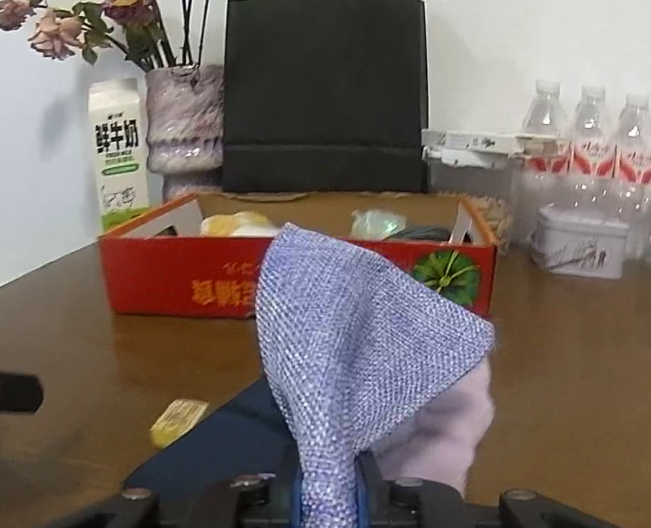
The purple woven cloth seen at column 361, row 337: less than 0.081 metres from camera? Return a boolean. -> False
The red box seen at column 159, row 279: less than 0.73 metres from camera? Return a boolean. -> True
The point at column 623, row 129: less than 0.39 metres from camera? Return a boolean. -> False
The point at column 1, row 208: less than 2 metres from camera? Return a boolean. -> True
The point at column 164, row 414: less than 0.1 metres from camera? Return a boolean. -> False
The point at column 549, row 218: less than 0.9 metres from camera? Return a boolean. -> True
how far between the red box seen at column 159, row 279 and the purple woven cloth seen at column 361, row 337
(in meters) -> About 0.308 metres
Checking: how far is the point at column 411, row 116 from my camera right now? (in meters) -> About 0.575 metres
